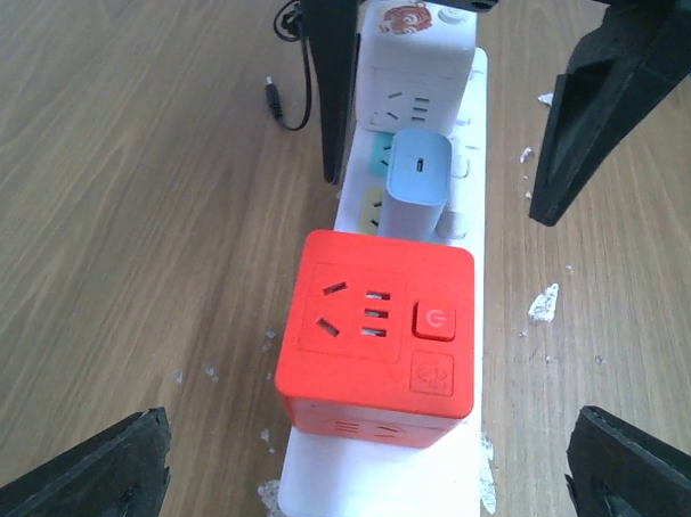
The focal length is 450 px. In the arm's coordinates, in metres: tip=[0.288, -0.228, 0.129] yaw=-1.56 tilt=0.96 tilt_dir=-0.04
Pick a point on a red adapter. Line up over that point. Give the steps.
Red adapter: pixel (376, 359)
Spot straight below the gripper: (352, 478)
Offset right in the picture ≈ 0.005 m
Offset up in the picture ≈ 0.027 m
Picture right, in the arm's axes = (cos(yaw), sin(yaw)) = (cos(-1.56), sin(-1.56)) = (0.011, -1.000)
Picture up, in the arm's axes = (-sin(yaw), cos(yaw)) = (1.000, 0.011)
Move = offset right · picture right + offset up · picture up = 0.005 · (0.011, -1.000) + 0.027 · (1.000, 0.011) = (0.027, -0.005) m
Goal = tip + move = (0.288, -0.228) + (0.027, -0.005) = (0.315, -0.233) m
Distance to move = √(0.027² + (-0.005)²) = 0.027 m
Lined up before the move (within 0.02 m)? 0.027 ≥ 0.02, so no
